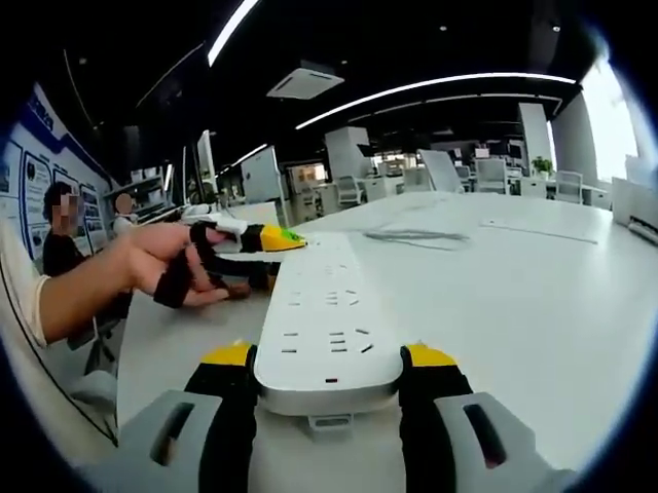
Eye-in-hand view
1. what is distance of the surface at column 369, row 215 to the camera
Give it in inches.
23.8 inches
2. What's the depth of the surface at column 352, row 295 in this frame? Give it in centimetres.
15.3 centimetres
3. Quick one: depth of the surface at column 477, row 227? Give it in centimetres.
35.9 centimetres
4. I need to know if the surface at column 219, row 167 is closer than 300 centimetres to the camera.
Nope
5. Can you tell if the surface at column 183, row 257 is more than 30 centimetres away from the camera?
Nope
